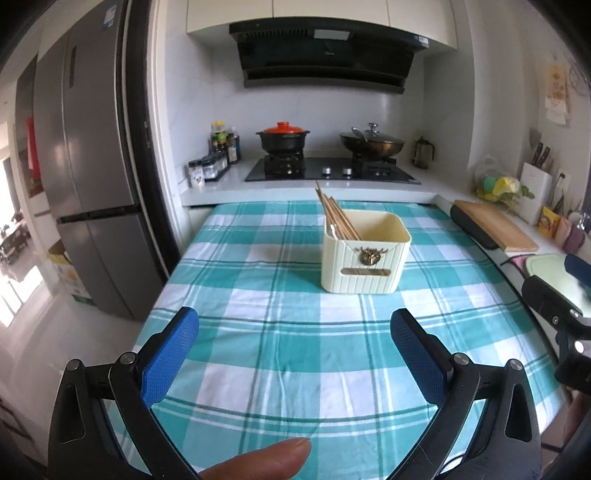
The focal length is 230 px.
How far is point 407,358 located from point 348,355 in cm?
27.1

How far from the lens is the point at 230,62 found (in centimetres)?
95.4

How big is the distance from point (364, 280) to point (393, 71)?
1.142m

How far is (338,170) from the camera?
98.8 cm

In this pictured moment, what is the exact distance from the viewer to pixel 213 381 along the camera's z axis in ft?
0.926

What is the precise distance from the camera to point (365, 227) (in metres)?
0.483

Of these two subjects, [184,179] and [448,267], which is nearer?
[448,267]

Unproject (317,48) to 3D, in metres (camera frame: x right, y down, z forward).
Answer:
(0.112, -0.941, 0.792)

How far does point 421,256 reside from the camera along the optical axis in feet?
1.736

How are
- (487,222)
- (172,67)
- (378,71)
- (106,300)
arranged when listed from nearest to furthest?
(487,222) < (172,67) < (378,71) < (106,300)

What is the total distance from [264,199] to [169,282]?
1.529ft

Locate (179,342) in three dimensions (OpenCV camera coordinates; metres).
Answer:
(-0.052, 0.045, 0.088)

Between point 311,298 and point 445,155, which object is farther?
point 445,155

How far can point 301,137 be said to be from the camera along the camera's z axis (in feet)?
3.113

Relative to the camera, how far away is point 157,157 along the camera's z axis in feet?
2.133

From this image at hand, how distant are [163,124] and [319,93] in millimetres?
868

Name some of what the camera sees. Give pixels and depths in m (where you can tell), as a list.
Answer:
- red-lidded pot (283, 139): 0.916 m
- grey fridge (84, 185)
- black hob (330, 170): 0.898 m
- cream ribbed utensil holder (364, 259): 0.387 m
- wok (371, 142): 0.858 m
- teal checked tablecloth (295, 332): 0.366 m

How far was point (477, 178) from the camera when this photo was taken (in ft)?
2.516
